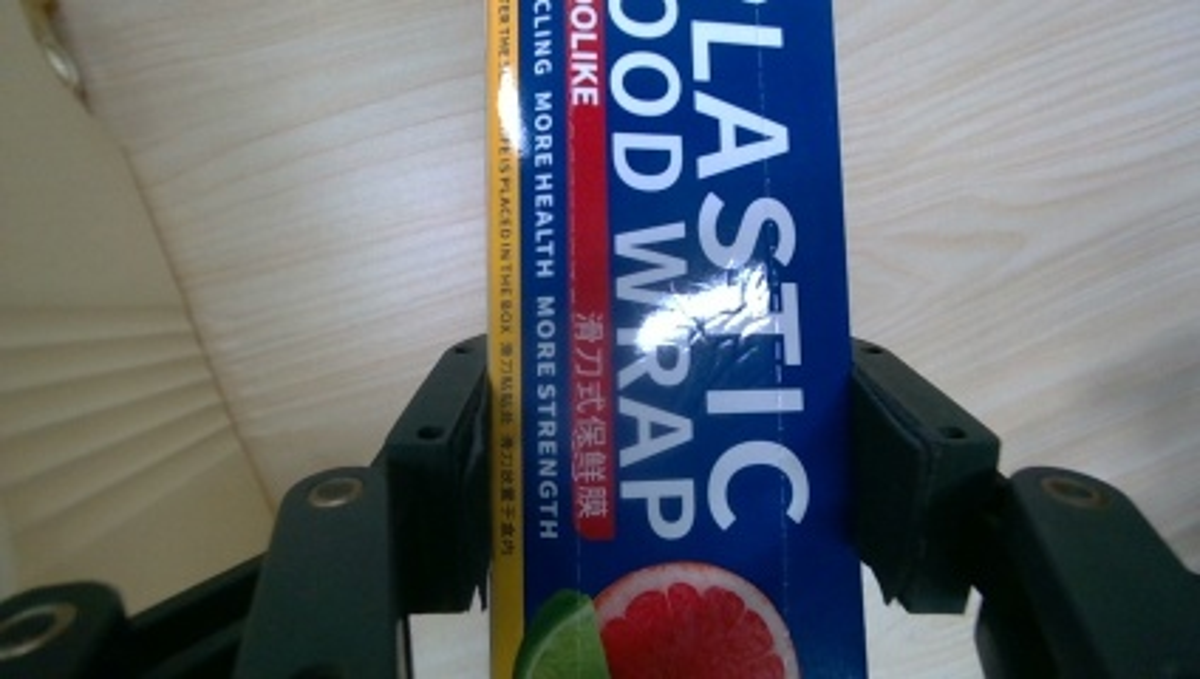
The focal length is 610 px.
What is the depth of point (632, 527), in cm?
8.3
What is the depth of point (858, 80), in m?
0.27
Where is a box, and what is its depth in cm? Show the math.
Location: (677, 561)
Opposite edges: (492, 340), (848, 336)
Apparent size = √((848 − 492)² + (340 − 336)²) = 356 px
Actual size ≈ 5.2 cm
Depth = focal length × actual size / apparent size = 610 × 5.2 / 356 = 8.9 cm
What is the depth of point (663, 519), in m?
0.08
